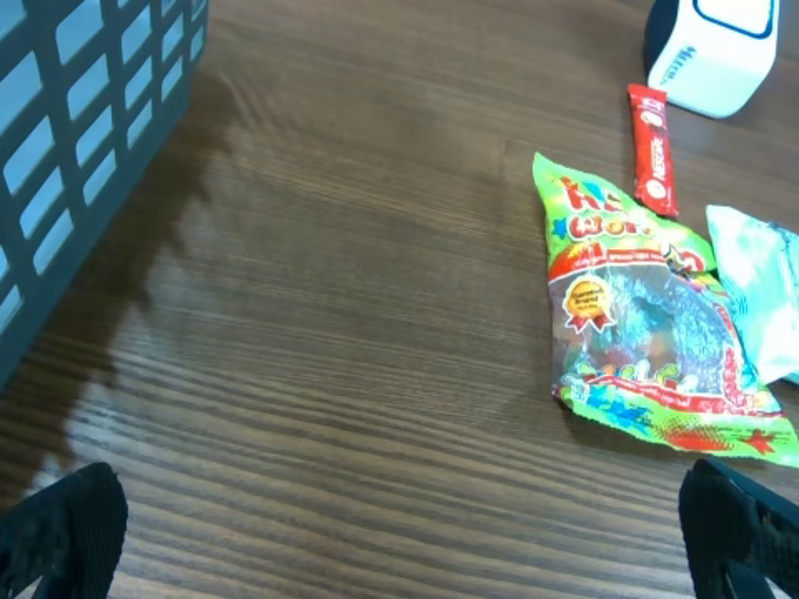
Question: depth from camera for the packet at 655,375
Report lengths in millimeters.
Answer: 270 mm

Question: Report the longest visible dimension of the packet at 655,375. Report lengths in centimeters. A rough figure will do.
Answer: 18 cm

